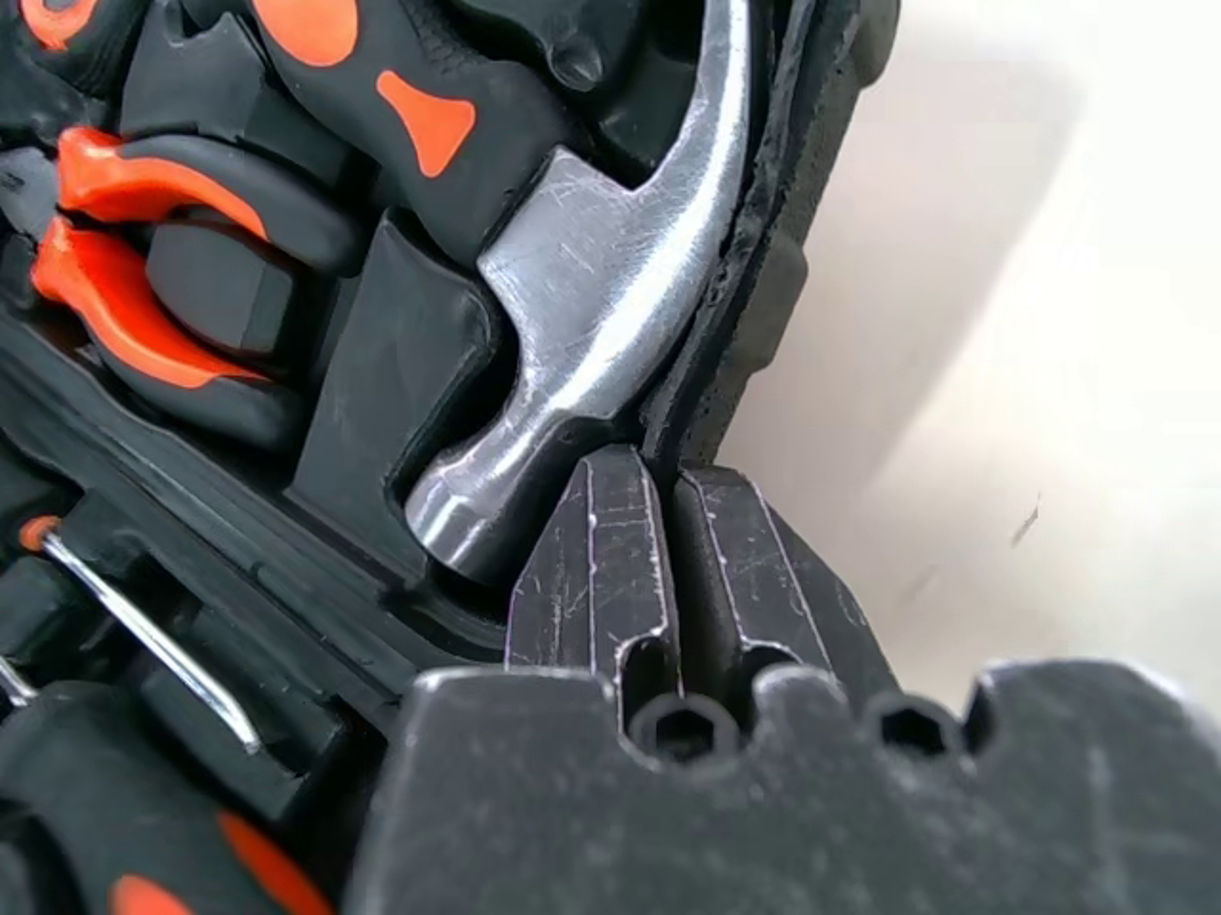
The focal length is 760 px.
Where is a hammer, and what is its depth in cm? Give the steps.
Location: (601, 325)
Edge pixels: (412, 533), (750, 57)
Apparent size = sqrt((750 - 412)**2 + (533 - 57)**2) = 584 px
Physical size ~ 8.6 cm
Distance from the camera = focal length * physical size / apparent size = 760 * 8.6 / 584 = 11.2 cm
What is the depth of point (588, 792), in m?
0.04
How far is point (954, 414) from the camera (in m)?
0.13
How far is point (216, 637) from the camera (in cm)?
14.1
